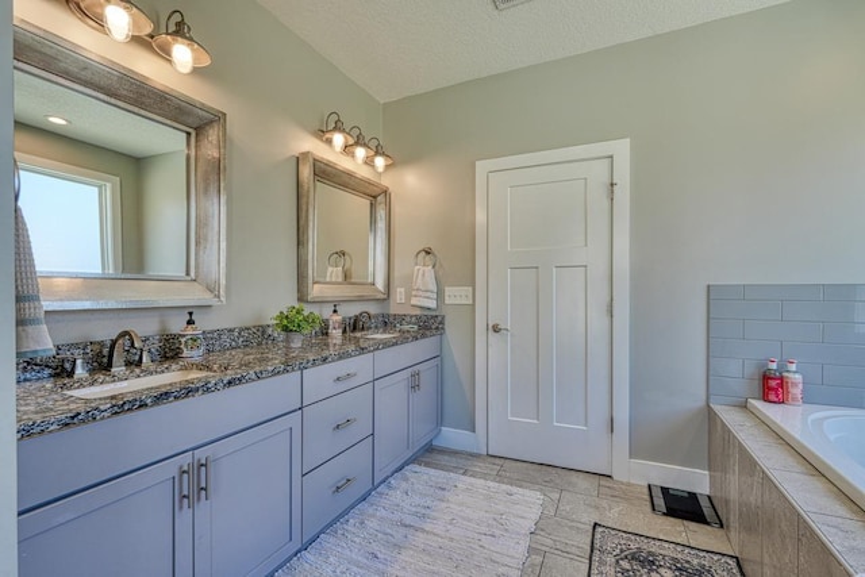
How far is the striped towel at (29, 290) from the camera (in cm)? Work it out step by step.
Endpoints: (19, 205), (26, 357)
Actual size: about 32.9 cm
Apparent size = sqrt((26 - 19)^2 + (357 - 205)^2) = 152 px
Focal length: about 380 px
Distance = focal length * actual size / apparent size = 380 * 32.9 / 152 = 82.2 cm
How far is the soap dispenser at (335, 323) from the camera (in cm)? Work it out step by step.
Endpoints: (336, 304), (335, 339)
Actual size: about 21.5 cm
Apparent size = sqrt((336 - 335)^2 + (339 - 304)^2) = 35 px
Distance = focal length * actual size / apparent size = 380 * 21.5 / 35 = 233.4 cm
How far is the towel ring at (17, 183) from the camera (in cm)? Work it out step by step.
Endpoints: (15, 156), (16, 204)
Actual size: about 7.7 cm
Apparent size = sqrt((16 - 15)^2 + (204 - 156)^2) = 48 px
Distance = focal length * actual size / apparent size = 380 * 7.7 / 48 = 61.0 cm
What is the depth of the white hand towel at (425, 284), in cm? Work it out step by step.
Endpoints: (424, 265), (424, 308)
Actual size: about 31.1 cm
Apparent size = 308 - 265 = 43 px
Distance = focal length * actual size / apparent size = 380 * 31.1 / 43 = 274.8 cm
